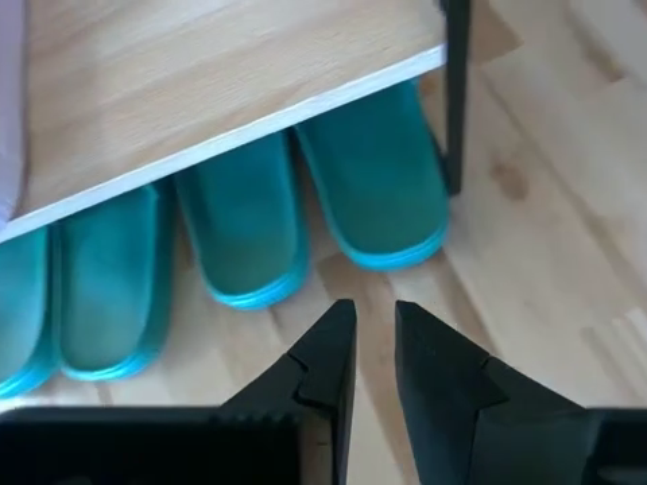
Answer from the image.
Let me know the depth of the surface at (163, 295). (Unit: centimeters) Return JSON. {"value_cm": 33.0}
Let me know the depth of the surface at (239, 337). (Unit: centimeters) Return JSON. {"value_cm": 31.3}
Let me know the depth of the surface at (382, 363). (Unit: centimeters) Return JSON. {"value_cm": 28.1}
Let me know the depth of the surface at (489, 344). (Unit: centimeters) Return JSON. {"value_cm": 26.8}
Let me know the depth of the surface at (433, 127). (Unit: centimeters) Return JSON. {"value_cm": 32.9}
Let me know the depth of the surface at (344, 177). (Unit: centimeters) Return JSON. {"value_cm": 30.7}
